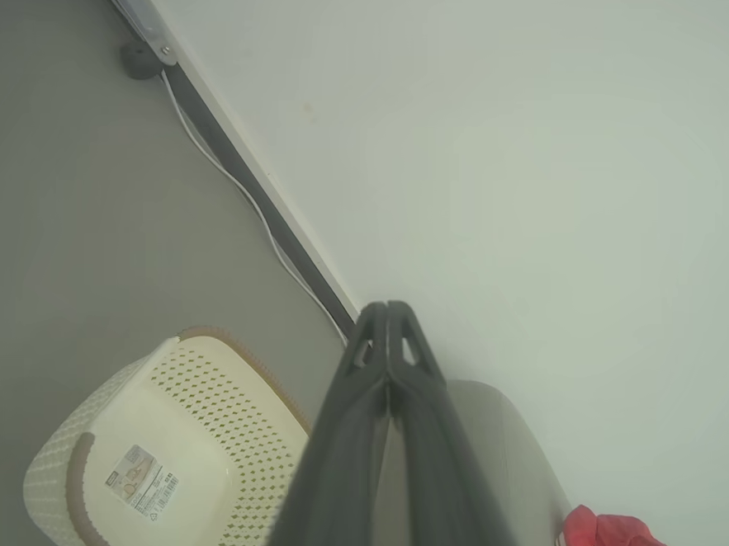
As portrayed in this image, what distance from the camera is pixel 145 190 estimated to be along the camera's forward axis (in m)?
0.64

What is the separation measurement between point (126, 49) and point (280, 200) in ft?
1.12

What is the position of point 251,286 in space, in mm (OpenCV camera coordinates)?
(-207, 25, 763)

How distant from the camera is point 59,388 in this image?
0.45m

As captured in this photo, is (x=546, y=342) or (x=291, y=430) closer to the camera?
(x=291, y=430)

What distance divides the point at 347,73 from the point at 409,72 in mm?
103

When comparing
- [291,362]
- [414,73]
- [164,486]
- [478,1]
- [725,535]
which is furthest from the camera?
[725,535]

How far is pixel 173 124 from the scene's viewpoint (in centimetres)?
73.2

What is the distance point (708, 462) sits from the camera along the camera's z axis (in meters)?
0.89

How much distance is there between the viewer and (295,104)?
719mm

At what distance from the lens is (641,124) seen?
58.5 cm

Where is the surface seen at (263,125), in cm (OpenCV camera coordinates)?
(-18.2, -27.0, 75.5)

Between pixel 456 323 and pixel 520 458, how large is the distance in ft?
1.03

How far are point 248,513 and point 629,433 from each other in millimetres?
889

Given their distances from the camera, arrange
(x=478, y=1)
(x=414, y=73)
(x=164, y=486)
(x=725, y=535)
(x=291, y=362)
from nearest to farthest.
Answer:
(x=164, y=486), (x=478, y=1), (x=414, y=73), (x=291, y=362), (x=725, y=535)

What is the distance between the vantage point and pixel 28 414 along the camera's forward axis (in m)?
0.41

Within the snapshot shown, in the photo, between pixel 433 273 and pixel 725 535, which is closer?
pixel 433 273

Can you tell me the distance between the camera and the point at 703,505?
972mm

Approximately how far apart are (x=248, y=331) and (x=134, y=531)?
1.082ft

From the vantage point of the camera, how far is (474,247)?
772 mm

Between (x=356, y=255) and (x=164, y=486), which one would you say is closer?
(x=164, y=486)

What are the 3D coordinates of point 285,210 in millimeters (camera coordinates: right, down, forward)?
(-157, -126, 829)

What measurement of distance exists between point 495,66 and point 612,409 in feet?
2.62
